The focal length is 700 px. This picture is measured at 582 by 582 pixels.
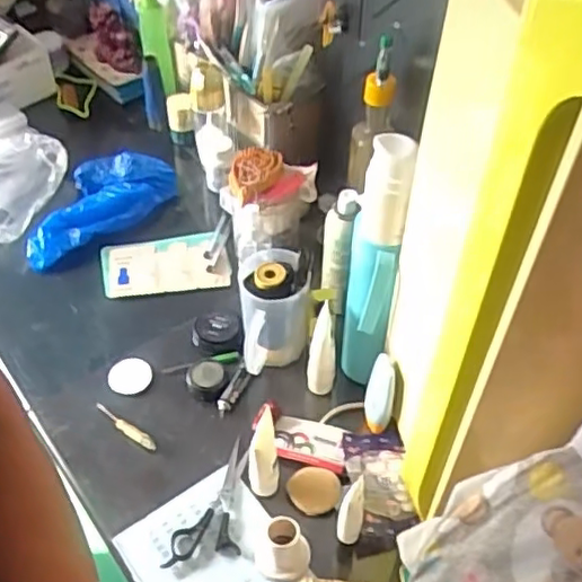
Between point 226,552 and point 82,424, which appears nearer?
point 226,552

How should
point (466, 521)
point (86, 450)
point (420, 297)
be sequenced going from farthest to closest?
1. point (86, 450)
2. point (420, 297)
3. point (466, 521)

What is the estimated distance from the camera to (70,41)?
1306mm

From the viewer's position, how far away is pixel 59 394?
804mm

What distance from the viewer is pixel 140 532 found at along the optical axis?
684 mm

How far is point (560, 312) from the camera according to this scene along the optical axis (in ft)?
1.537

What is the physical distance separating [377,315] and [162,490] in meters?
0.287

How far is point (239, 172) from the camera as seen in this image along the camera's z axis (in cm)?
85.9

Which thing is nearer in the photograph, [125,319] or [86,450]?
[86,450]

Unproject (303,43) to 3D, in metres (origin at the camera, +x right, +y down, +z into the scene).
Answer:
(0.016, -0.315, 0.942)

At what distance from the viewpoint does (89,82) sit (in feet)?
4.176

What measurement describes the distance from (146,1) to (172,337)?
0.547 m

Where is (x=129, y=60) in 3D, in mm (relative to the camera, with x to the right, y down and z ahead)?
(-277, -390, 1238)

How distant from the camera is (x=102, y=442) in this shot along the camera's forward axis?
2.540 ft

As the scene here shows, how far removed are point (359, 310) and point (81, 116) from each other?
2.319 feet

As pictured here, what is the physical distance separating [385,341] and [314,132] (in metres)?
0.429

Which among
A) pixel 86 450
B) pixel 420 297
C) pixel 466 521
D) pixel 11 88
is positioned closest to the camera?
pixel 466 521

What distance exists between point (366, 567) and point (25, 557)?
41.0 cm

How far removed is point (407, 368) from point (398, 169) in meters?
0.217

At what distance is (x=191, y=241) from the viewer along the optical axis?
97.6 centimetres

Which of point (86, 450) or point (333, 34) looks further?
point (333, 34)

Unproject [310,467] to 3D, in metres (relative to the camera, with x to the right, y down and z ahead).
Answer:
(0.021, 0.188, 0.735)

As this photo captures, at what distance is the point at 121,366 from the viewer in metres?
0.833
